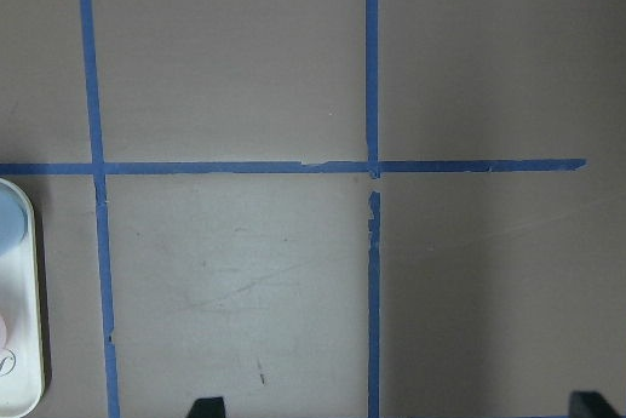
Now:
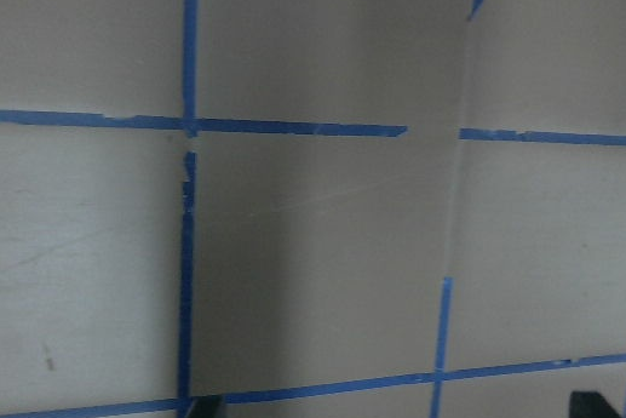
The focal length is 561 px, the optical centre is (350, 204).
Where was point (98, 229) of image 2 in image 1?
[299, 262]
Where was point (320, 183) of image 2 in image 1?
[497, 218]
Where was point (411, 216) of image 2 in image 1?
[594, 249]
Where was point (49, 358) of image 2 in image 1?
[260, 373]
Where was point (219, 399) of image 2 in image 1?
out of view
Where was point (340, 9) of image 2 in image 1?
[513, 49]
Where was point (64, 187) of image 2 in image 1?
[272, 226]
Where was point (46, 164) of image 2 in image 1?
[259, 207]
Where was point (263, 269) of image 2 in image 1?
[443, 301]
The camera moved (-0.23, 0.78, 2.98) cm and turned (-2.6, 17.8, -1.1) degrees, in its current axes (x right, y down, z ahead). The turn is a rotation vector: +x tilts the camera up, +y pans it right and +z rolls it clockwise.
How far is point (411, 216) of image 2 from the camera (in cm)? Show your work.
Same point in image 1: (594, 249)
Lens distortion: small
Corrected for the turn = (594, 249) rotated by (2.6, -17.8, 1.1) degrees = (405, 223)
Parallax in y = 223 - 216 = 7 px, too small to triangulate
Estimated depth ≈ 53.2 cm
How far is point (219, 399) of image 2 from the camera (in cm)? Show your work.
Same point in image 1: out of view, so can't triangulate
Estimated depth ≈ 49.7 cm
